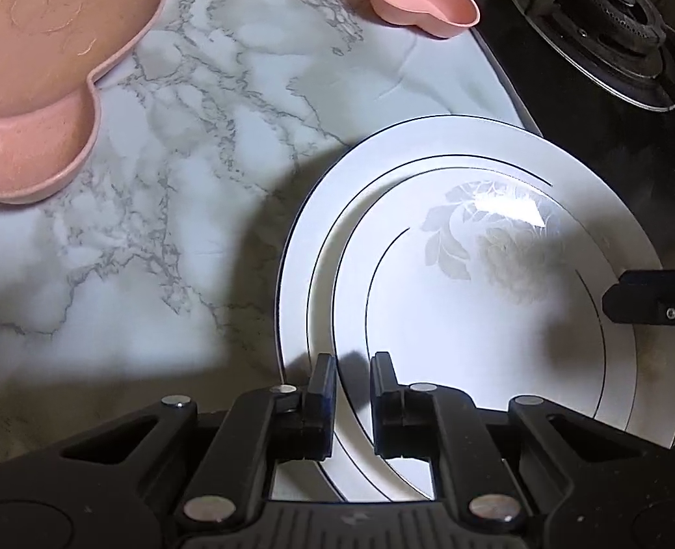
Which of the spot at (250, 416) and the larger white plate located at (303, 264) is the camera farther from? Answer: the larger white plate located at (303, 264)
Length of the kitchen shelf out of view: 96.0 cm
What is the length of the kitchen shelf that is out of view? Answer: The kitchen shelf is 96.0 cm long.
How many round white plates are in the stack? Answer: Two.
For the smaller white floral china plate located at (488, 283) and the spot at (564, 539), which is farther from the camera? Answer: the smaller white floral china plate located at (488, 283)
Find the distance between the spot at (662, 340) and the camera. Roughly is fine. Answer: 0.20 metres
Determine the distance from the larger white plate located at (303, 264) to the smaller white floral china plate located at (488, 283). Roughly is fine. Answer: 0.09 metres
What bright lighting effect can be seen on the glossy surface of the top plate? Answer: A bright white glare reflects off it near its upper edge.
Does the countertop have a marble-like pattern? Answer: Yes, it does.
